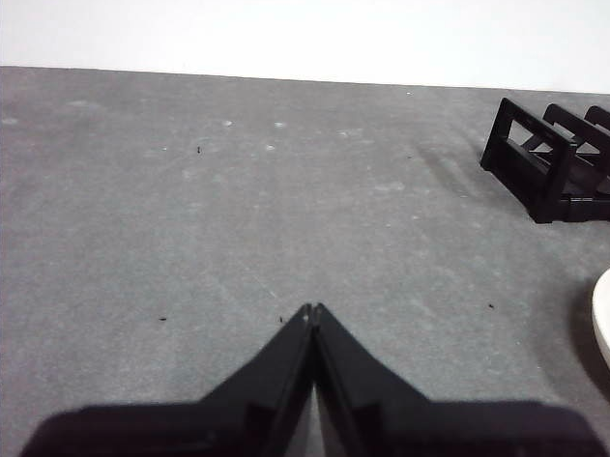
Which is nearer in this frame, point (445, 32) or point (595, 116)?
point (595, 116)

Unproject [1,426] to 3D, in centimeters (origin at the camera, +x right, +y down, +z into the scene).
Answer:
(-14.6, 9.6, 21.3)

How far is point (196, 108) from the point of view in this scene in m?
0.58

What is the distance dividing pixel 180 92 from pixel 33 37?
0.24 metres

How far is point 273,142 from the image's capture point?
0.51 metres

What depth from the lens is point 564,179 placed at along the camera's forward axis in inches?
15.13

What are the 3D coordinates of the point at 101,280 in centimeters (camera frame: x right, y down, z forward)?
(-13.8, 3.5, 30.1)

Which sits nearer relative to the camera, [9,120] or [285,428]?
[285,428]

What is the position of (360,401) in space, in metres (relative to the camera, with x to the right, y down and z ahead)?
(0.010, 0.030, 0.077)

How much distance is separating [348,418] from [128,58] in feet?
2.38

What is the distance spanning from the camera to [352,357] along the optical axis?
0.10 m

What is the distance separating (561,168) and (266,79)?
1.560 ft

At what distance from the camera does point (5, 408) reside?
221 mm

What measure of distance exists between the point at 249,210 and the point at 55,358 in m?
0.19

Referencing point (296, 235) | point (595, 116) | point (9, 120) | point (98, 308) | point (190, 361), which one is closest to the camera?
point (190, 361)

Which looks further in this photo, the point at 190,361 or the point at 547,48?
the point at 547,48

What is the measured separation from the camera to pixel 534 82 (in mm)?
783

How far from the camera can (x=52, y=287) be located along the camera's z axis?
0.959ft

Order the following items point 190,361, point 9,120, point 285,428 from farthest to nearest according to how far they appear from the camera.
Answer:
point 9,120 > point 190,361 > point 285,428

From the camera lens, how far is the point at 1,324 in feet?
0.87

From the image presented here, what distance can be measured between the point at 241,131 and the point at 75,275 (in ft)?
0.93

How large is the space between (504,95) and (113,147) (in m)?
0.62

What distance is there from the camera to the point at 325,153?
0.50 metres
